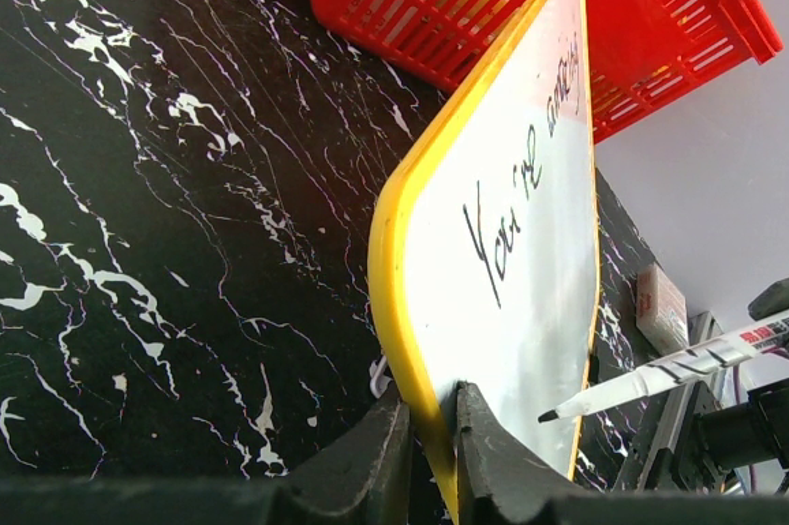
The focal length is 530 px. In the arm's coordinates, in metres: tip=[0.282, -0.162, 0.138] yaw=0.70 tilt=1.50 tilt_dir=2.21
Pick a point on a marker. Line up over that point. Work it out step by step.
Marker: pixel (681, 364)
Spot straight below the gripper: (430, 397)
Offset right in the picture: about 0.067 m
Offset up in the picture: about 0.018 m
Picture right, in the arm's axes = (cos(yaw), sin(yaw)) = (cos(0.70), sin(0.70)) = (0.765, 0.644)
Picture up, in the arm's axes = (-sin(yaw), cos(yaw)) = (-0.644, 0.765)
Move = offset right * picture right + offset up * picture up = 0.067 * (0.765, 0.644) + 0.018 * (-0.644, 0.765) = (0.040, 0.057) m
Goal = tip + move = (0.282, -0.162) + (0.040, 0.057) = (0.322, -0.105) m
Length of the move = sqrt(0.040^2 + 0.057^2) = 0.070 m
Lined up before the move (within 0.02 m)? 0.070 >= 0.02, so no
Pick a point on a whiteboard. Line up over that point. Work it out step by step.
Whiteboard: pixel (518, 296)
Spot straight below the gripper: (430, 397)
Offset right in the picture: about 0.043 m
Offset up in the picture: about 0.058 m
Picture right, in the arm's axes = (cos(yaw), sin(yaw)) = (cos(0.70), sin(0.70)) = (0.765, 0.644)
Picture up, in the arm's axes = (-sin(yaw), cos(yaw)) = (-0.644, 0.765)
Move = offset right * picture right + offset up * picture up = 0.043 * (0.765, 0.644) + 0.058 * (-0.644, 0.765) = (-0.004, 0.072) m
Goal = tip + move = (0.282, -0.162) + (-0.004, 0.072) = (0.278, -0.090) m
Length of the move = sqrt((-0.004)^2 + 0.072^2) = 0.072 m
Lined up before the move (within 0.02 m)? 0.072 >= 0.02, so no
